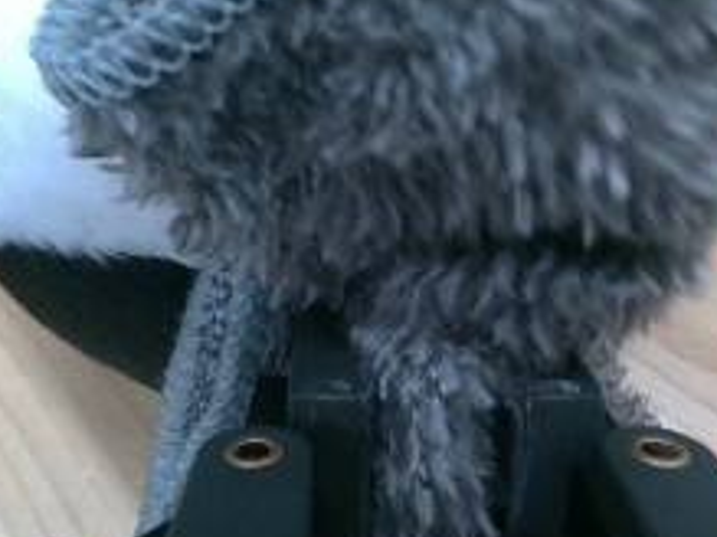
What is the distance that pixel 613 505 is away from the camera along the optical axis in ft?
0.214

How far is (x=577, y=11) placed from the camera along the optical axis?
0.219ft

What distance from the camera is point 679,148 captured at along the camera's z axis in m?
0.070

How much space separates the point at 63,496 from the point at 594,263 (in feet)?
0.470

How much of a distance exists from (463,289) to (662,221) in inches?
0.86

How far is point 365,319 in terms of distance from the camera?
8.5cm

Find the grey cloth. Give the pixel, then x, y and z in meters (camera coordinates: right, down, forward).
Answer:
[482, 152], at (0.013, -0.012, 0.073)

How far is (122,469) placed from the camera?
0.169 metres

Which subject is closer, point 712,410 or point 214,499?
point 214,499

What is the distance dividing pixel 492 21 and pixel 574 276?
0.092ft

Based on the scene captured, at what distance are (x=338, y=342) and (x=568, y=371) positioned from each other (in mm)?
26

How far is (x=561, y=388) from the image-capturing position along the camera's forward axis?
76 millimetres

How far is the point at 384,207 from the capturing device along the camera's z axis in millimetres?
79

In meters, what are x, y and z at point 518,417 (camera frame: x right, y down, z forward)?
(0.017, 0.016, 0.076)

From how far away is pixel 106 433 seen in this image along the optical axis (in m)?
0.174

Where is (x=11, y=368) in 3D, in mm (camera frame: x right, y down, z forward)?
(-91, 26, 184)

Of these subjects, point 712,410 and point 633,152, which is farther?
point 712,410
